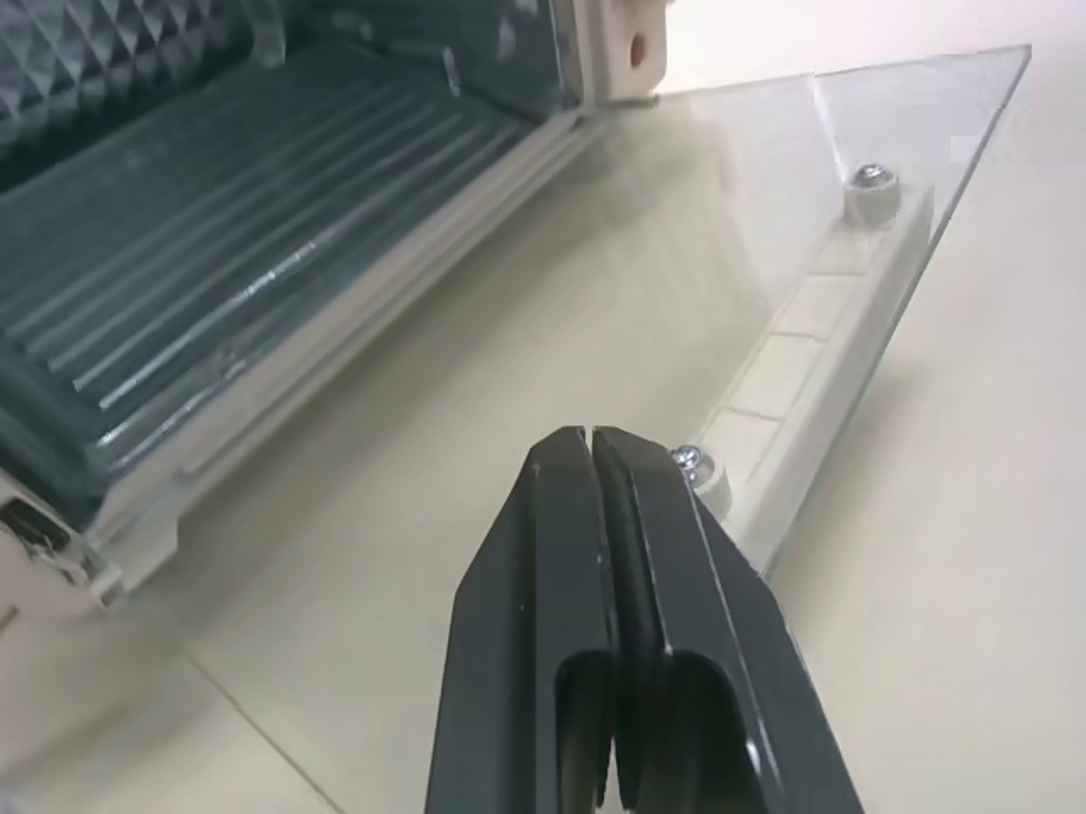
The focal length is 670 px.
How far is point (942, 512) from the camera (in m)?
0.16
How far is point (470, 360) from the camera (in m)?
0.23
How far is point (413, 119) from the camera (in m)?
0.28
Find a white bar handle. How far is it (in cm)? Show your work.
Pixel: (832, 324)
Edge pixels: (762, 336), (863, 388)
Apparent size = sqrt((863 - 762)^2 + (388 - 336)^2) = 114 px
Actual size: about 2.6 cm
Depth = focal length * actual size / apparent size = 670 * 2.6 / 114 = 15.3 cm
